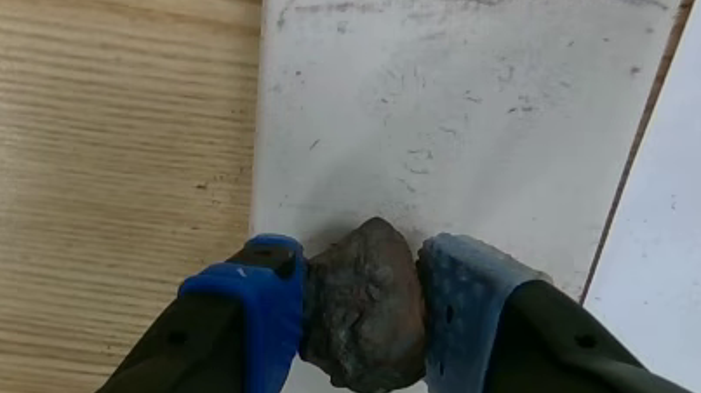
Prompt: width of the dark brown lumpy mineral in m?
Response: I'd estimate 0.023 metres.

